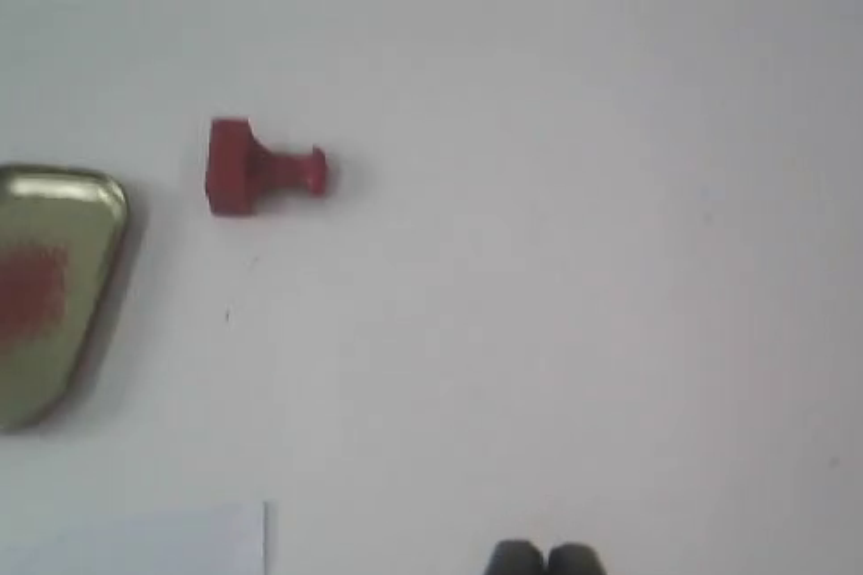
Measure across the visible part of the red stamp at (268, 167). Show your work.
Actual span ≈ 5.9 cm
Edge pixels: (208, 167), (329, 167)
Span in pixels = 329 − 208 = 121 px
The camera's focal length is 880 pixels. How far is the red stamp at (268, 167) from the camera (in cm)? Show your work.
Distance = focal length × actual span / span in pixels = 880 × 5.9 / 121 = 42.9 cm
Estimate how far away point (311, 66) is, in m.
0.496
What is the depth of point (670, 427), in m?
0.398
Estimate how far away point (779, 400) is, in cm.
40.4
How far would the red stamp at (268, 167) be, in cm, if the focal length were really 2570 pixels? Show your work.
Distance = focal length × actual span / span in pixels = 2570 × 5.9 / 121 = 125.3 cm
